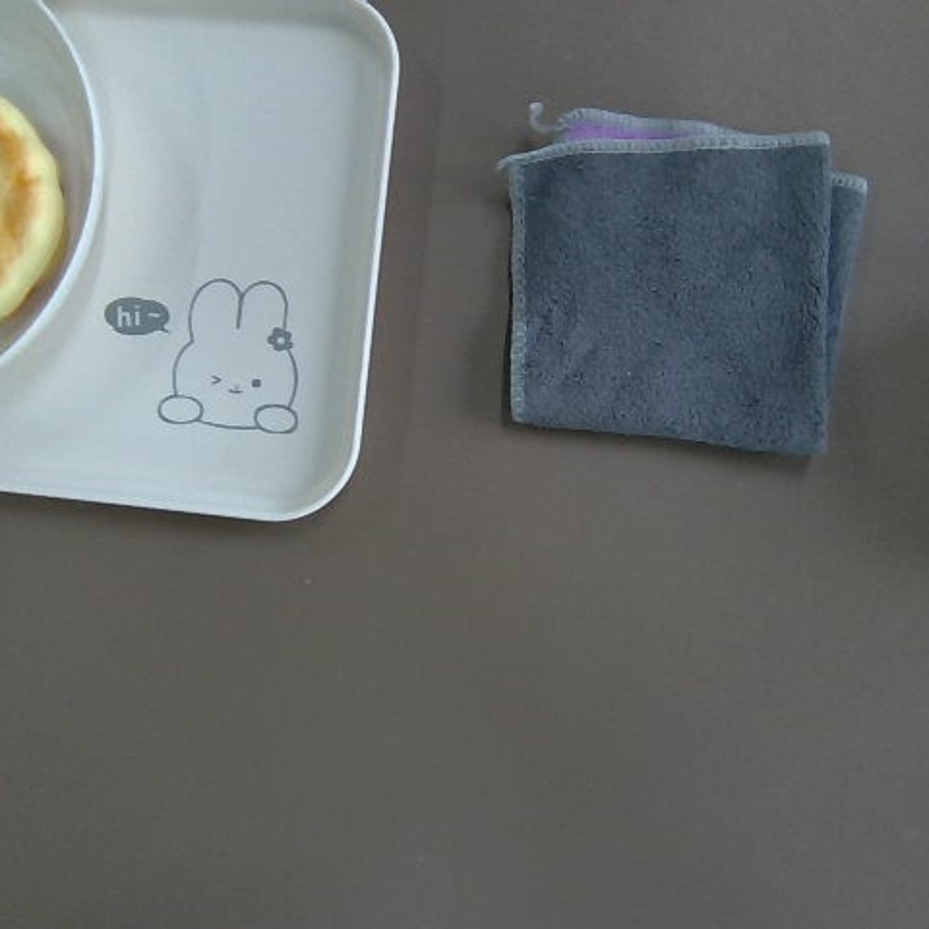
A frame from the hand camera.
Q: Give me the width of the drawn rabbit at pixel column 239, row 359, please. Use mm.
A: 50 mm.
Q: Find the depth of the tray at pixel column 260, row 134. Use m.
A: 0.377 m.
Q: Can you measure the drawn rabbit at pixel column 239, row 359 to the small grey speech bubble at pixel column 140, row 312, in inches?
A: 1.9 in.
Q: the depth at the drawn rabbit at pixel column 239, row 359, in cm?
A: 37.2 cm.
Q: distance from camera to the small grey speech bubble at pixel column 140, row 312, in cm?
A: 37.8 cm.
